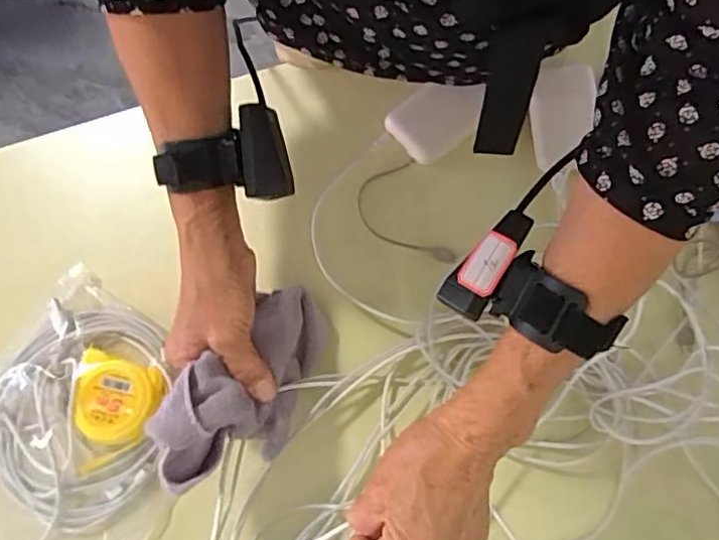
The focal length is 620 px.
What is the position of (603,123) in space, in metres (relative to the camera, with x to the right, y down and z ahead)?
(0.129, -0.077, 0.313)

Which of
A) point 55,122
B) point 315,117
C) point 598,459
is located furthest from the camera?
point 55,122

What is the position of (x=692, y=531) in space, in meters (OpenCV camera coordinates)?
(0.271, 0.210, 0.502)

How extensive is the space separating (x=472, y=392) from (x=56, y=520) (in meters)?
0.384

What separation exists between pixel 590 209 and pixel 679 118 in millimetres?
63

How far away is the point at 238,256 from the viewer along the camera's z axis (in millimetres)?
471

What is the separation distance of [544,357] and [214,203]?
0.257m

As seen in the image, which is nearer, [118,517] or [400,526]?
[400,526]

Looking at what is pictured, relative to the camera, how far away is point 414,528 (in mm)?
344

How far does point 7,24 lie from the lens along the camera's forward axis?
150.5 cm

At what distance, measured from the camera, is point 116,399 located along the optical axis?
52.4 centimetres

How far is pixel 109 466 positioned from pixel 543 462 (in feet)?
1.174

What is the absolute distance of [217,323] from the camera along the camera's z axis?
45.6 centimetres

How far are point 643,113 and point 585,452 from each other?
319 millimetres

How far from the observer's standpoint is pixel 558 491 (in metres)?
0.519

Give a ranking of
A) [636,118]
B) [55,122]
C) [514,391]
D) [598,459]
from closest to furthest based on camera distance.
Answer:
[636,118] < [514,391] < [598,459] < [55,122]

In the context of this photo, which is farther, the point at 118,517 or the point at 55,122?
the point at 55,122

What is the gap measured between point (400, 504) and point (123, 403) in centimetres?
27.2

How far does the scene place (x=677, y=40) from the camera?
10.79 inches

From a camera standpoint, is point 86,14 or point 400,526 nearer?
point 400,526

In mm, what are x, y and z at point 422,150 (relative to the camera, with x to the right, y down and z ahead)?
(59, -110, 558)

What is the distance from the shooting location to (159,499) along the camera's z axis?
0.527m

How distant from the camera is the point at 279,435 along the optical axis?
48.3cm
